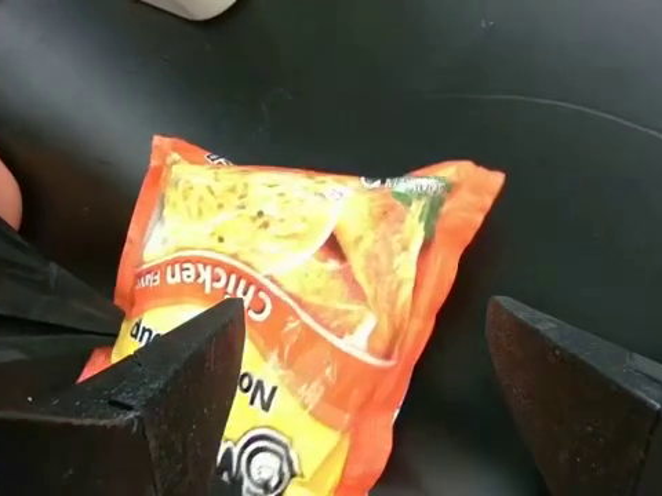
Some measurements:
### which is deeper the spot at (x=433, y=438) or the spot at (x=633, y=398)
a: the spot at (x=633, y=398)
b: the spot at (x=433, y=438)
b

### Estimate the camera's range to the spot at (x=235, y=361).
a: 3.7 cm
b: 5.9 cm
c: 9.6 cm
c

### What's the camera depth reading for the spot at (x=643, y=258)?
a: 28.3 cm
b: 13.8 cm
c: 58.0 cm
b

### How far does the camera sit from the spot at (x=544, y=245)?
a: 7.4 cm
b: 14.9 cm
b

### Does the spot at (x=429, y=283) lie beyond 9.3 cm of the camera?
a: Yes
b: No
a

